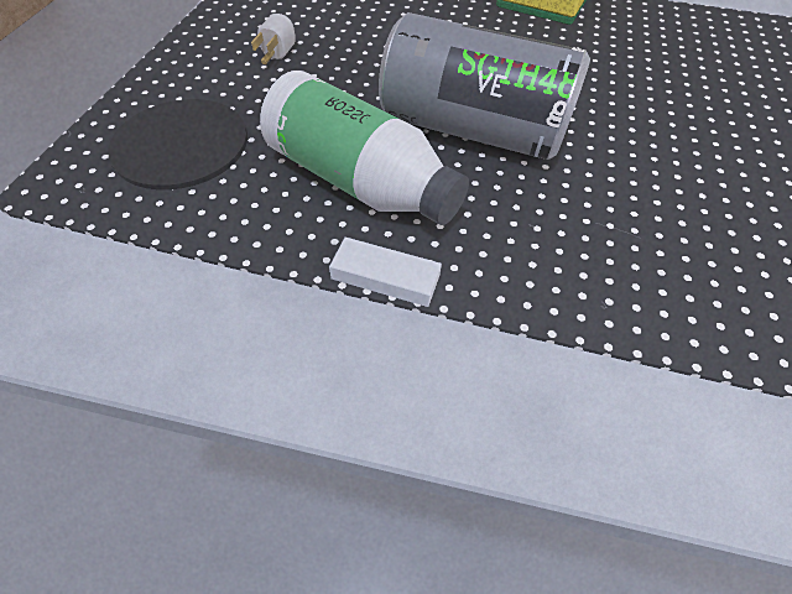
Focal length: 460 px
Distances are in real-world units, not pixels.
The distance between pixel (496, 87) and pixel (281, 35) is 19.2 cm.
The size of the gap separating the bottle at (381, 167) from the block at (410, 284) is 2.2 cm.
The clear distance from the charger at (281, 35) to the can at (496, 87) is 10.5 cm.
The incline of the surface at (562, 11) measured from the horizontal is 88°.
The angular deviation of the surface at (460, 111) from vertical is 3°.
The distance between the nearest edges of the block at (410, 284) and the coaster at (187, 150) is 10.7 cm.
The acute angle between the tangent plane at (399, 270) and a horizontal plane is 0°.
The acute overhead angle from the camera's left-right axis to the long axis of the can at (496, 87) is 22°.
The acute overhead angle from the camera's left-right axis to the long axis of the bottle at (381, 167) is 38°.
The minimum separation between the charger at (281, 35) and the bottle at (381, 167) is 8.3 cm.
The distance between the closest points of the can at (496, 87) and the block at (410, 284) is 10.2 cm.
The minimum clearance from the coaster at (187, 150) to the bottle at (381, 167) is 2.6 cm.
